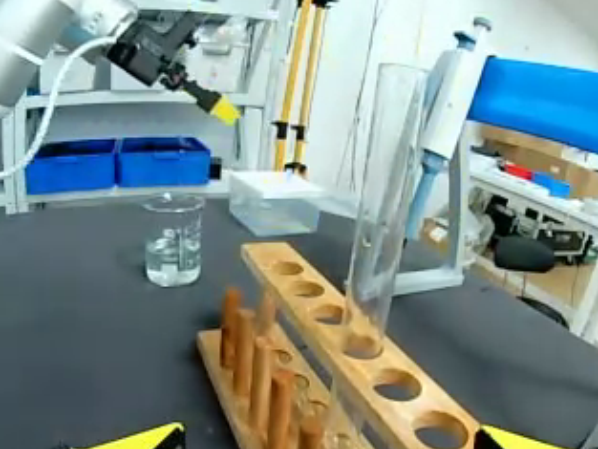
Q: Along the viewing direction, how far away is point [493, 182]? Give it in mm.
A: It's 1840 mm away.
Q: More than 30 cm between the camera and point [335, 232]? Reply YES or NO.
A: YES
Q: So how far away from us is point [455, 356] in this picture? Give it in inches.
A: Roughly 12.8 in.
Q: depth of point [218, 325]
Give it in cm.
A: Point [218, 325] sits about 33.8 cm away.
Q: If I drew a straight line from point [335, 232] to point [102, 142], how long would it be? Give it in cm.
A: Roughly 179.4 cm.
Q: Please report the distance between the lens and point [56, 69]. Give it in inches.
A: I'd estimate 53.8 in.
